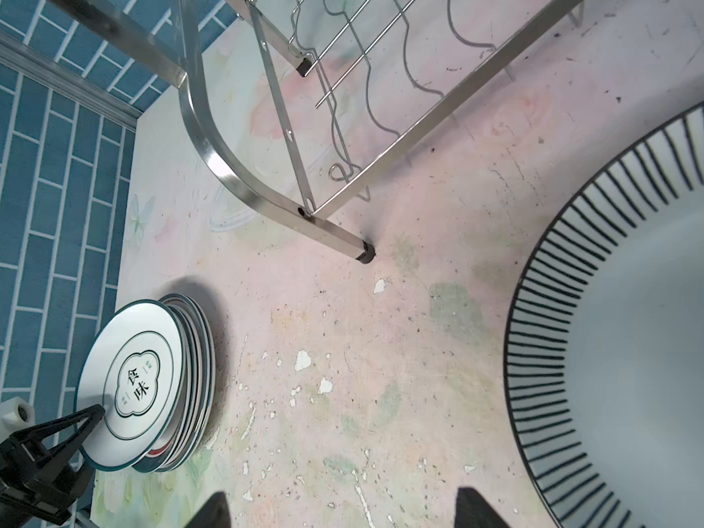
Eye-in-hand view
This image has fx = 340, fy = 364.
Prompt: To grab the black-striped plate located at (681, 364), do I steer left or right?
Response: right

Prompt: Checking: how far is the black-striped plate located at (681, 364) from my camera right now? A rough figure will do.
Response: 152 mm

